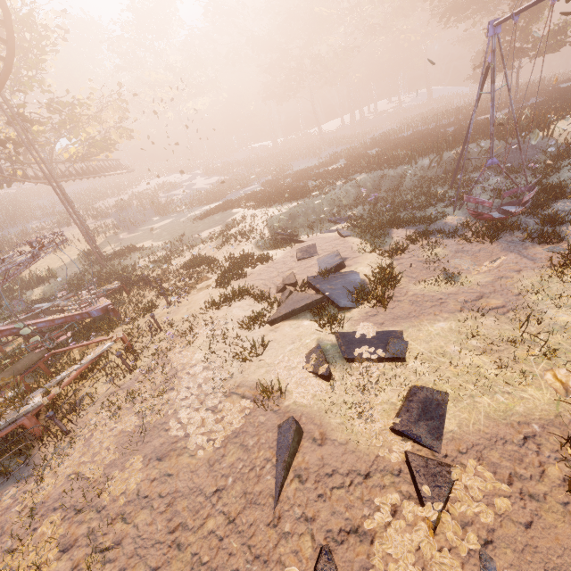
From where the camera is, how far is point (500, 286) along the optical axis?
7.34 meters

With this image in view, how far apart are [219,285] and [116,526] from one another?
861 cm

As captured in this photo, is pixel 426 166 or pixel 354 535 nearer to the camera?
pixel 354 535

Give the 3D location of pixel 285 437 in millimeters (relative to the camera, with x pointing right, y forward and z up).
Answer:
(-8, 5348, -2849)

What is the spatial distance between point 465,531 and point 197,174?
55544 mm

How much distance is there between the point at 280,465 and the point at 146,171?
6746cm

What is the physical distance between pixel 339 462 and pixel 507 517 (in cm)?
221

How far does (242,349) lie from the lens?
8.17 meters

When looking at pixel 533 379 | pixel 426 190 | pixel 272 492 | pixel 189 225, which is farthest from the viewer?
pixel 189 225

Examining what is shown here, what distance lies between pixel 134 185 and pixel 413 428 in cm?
5695

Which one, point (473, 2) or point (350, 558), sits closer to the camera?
point (350, 558)

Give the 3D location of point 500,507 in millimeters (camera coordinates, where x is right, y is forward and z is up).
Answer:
(2745, 3637, -2824)

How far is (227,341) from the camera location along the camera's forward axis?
28.3ft

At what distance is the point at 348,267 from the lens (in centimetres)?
1090

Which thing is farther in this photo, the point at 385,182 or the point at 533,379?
the point at 385,182

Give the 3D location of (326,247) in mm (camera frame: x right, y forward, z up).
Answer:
(1936, 13320, 1769)

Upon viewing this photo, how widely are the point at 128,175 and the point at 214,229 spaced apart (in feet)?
172

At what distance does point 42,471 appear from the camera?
6020 mm

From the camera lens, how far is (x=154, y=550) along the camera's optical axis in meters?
4.31

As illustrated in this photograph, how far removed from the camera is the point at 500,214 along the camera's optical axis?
10.9m

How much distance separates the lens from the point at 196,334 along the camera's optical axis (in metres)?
9.05

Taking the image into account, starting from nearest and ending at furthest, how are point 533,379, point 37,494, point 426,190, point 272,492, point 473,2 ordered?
point 272,492 < point 533,379 < point 37,494 < point 426,190 < point 473,2

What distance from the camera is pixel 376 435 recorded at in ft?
15.8
